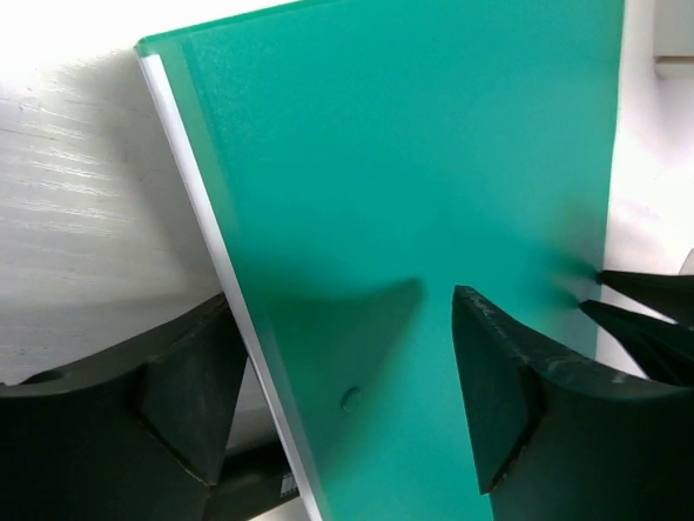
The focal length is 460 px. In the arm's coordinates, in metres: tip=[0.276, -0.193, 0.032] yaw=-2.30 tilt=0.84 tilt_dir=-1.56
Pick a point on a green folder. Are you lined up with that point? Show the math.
Green folder: at (412, 169)
Going straight down, the gripper lands at: (350, 295)
Offset right in the picture ≈ 0.028 m
Offset up in the picture ≈ 0.037 m
Picture right, in the arm's axes = (cos(yaw), sin(yaw)) = (cos(-2.30), sin(-2.30)) = (-0.666, -0.746)
Picture up, in the arm's axes = (-sin(yaw), cos(yaw)) = (0.746, -0.666)
Move = offset right × picture right + offset up × picture up = 0.028 × (-0.666, -0.746) + 0.037 × (0.746, -0.666) = (0.009, -0.046) m
Goal = tip + move = (0.276, -0.193) + (0.009, -0.046) = (0.285, -0.239) m
Distance to move = √(0.009² + (-0.046)²) = 0.047 m
Lined up (within 0.02 m)? 0.047 ≥ 0.02, so no
